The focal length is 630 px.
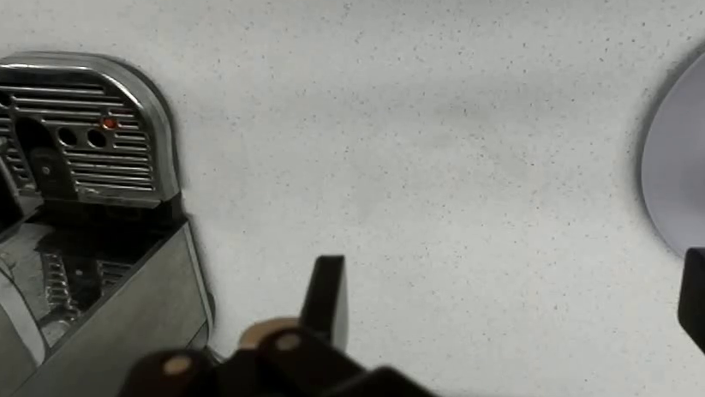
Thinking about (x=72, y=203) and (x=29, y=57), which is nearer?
(x=29, y=57)

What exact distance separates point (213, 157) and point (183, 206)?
0.079 metres

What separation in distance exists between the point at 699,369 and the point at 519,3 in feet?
1.357

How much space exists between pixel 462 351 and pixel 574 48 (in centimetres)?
35.6

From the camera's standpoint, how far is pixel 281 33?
53.3 cm

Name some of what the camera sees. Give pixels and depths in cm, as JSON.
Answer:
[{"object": "speckled white desk", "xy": [443, 144], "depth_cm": 54.7}, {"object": "silver espresso machine", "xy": [91, 369], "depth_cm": 55.8}]

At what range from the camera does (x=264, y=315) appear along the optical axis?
73.4cm

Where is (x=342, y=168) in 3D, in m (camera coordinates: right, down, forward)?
(-0.009, -0.028, 0.590)

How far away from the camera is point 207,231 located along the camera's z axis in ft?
2.241

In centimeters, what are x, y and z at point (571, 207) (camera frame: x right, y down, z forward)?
(19.6, 0.8, 54.5)

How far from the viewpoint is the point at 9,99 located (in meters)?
0.608

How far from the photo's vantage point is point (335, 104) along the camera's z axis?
556 millimetres

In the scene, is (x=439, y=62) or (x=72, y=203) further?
(x=72, y=203)

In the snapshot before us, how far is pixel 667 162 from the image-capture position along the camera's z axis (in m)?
0.492

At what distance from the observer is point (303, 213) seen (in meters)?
0.633

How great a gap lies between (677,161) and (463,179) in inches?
7.01

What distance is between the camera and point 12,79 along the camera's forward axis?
598 millimetres

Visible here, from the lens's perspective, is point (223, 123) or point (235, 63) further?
point (223, 123)
